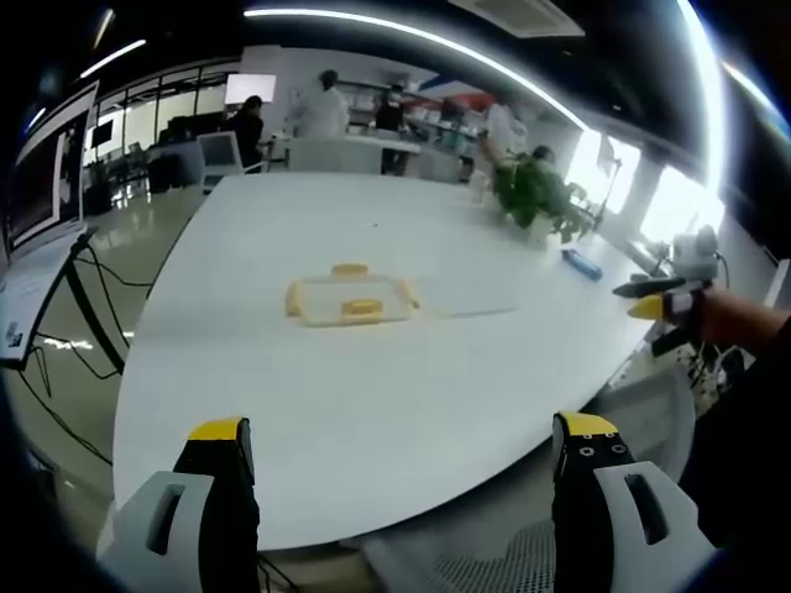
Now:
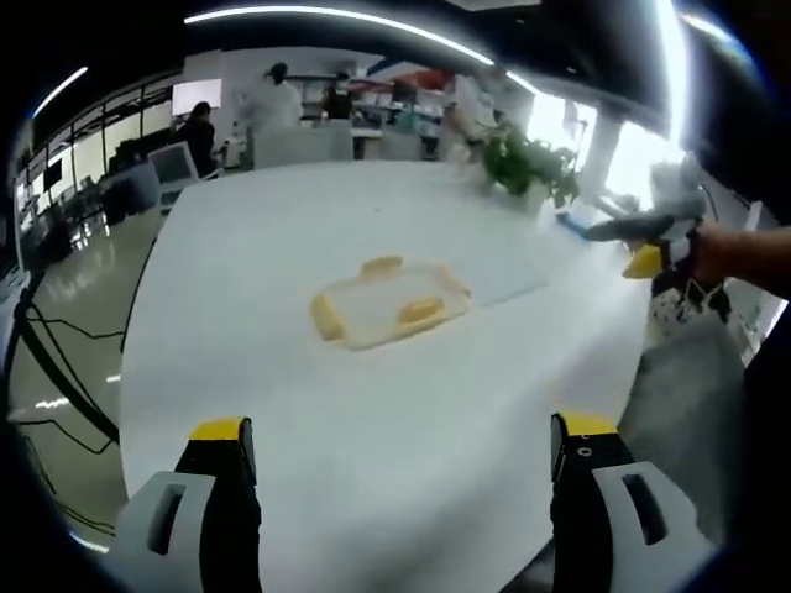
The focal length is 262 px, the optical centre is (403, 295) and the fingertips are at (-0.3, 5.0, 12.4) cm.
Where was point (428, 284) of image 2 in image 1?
[386, 292]
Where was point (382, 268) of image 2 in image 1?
[350, 272]
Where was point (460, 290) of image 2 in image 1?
[408, 301]
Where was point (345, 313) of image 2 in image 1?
[306, 300]
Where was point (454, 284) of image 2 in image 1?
[405, 295]
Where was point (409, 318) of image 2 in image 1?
[350, 311]
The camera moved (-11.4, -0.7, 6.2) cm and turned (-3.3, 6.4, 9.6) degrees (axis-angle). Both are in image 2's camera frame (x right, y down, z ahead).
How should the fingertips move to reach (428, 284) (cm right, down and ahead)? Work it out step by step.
Match in image 1: (386, 292)
Lens distortion: small
Corrected for the turn = (386, 292) rotated by (3.3, -6.4, -9.6) degrees = (355, 282)
Parallax in x = 355 - 428 = -73 px
Pixels from centre = 355 - 403 = -48 px
Depth = (focal length * move right - pixels from centre * move ahead) / parallax = (262 * (-11.4) - (-48) * 6.2) / (-73) = (-2986.8 - (-297.6)) / (-73) = -2689.2 / (-73) = 36.8 cm
Right of the camera = (x - centre x) * depth / focal length = (428 - 403) * 36.8 / 262 = 3.5 cm
Down from the camera = (y - centre y) * depth / focal length = (284 - 295) * 36.8 / 262 = -1.5 cm
From the fingertips = (right, down, depth) - fingertips = (3.5, -1.5, 36.8) - (-0.3, 5.0, 12.4) = (3.8, -6.5, 24.4) cm
Between the fingers? no
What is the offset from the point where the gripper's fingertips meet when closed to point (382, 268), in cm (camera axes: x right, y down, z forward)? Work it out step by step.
Match in image 1: (350, 272)
Lens distortion: small
Corrected for the turn = (350, 272) rotated by (3.3, -6.4, -9.6) degrees = (314, 268)
Parallax in x = 314 - 382 = -68 px
Pixels from centre = 314 - 403 = -89 px
Depth = (focal length * move right - pixels from centre * move ahead) / parallax = (262 * (-11.4) - (-89) * 6.2) / (-68) = (-2986.8 - (-551.8)) / (-68) = -2435 / (-68) = 35.8 cm
Right of the camera = (x - centre x) * depth / focal length = (382 - 403) * 35.8 / 262 = -2.9 cm
Down from the camera = (y - centre y) * depth / focal length = (268 - 295) * 35.8 / 262 = -3.7 cm
From the fingertips = (right, down, depth) - fingertips = (-2.9, -3.7, 35.8) - (-0.3, 5.0, 12.4) = (-2.6, -8.7, 23.4) cm
Between the fingers? no
